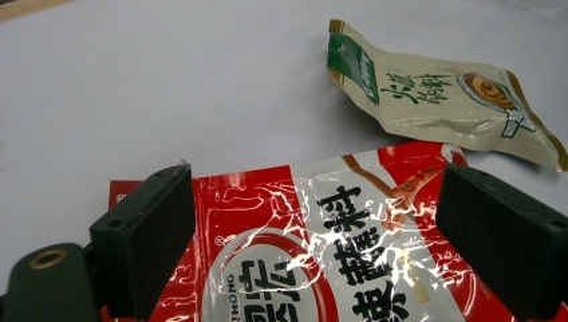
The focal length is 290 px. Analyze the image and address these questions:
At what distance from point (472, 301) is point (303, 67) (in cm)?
20.6

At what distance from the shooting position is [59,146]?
0.652 feet

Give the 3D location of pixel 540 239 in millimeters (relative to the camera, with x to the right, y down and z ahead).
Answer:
(56, 17, 62)

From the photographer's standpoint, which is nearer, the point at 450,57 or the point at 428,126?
the point at 428,126

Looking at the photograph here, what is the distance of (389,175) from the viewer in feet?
0.57

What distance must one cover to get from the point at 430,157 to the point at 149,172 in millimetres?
182

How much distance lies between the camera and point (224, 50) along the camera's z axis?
0.27 m

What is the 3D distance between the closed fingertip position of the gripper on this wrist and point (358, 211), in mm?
67

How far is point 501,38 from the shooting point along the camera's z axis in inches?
11.88

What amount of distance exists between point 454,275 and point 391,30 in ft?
0.83

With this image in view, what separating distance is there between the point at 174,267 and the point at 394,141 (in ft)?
0.58

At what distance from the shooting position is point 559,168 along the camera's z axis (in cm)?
18.8

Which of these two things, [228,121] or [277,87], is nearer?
[228,121]

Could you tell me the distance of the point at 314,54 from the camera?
0.890 feet

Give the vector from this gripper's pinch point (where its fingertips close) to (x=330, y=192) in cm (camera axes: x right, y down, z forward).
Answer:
(1.8, 1.3, 6.3)

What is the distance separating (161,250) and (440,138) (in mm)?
183

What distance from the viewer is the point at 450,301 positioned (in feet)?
0.44

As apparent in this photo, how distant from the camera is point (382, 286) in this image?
0.14 m

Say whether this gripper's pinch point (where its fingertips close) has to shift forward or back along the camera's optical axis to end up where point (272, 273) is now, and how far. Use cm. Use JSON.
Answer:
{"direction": "forward", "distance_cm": 3.6}

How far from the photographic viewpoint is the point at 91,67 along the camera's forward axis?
248 millimetres

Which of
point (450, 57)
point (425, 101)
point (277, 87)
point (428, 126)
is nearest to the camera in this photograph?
point (428, 126)

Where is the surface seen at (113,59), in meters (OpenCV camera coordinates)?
(-0.150, -0.089, 0.255)

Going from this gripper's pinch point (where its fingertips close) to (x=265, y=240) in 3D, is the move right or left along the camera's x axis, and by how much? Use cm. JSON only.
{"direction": "left", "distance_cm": 2.0}

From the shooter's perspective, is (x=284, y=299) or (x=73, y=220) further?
(x=73, y=220)

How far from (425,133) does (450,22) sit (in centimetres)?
20.4

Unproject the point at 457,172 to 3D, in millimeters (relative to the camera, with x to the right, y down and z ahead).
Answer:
(53, 4, 87)

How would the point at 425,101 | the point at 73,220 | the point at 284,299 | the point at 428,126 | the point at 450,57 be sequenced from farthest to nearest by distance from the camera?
the point at 450,57
the point at 425,101
the point at 428,126
the point at 73,220
the point at 284,299
